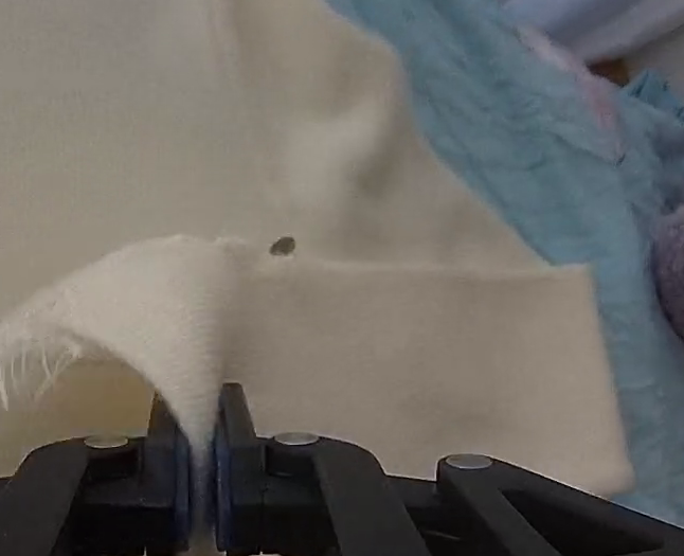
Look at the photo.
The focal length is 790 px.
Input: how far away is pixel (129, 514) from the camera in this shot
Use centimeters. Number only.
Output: 9.4
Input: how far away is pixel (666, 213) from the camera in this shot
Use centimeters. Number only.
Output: 53.5
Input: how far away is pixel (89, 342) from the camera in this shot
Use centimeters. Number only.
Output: 14.6
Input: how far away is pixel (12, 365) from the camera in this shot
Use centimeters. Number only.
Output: 14.9
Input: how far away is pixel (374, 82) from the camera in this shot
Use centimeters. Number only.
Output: 28.4
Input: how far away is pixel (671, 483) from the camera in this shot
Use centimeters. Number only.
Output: 38.5
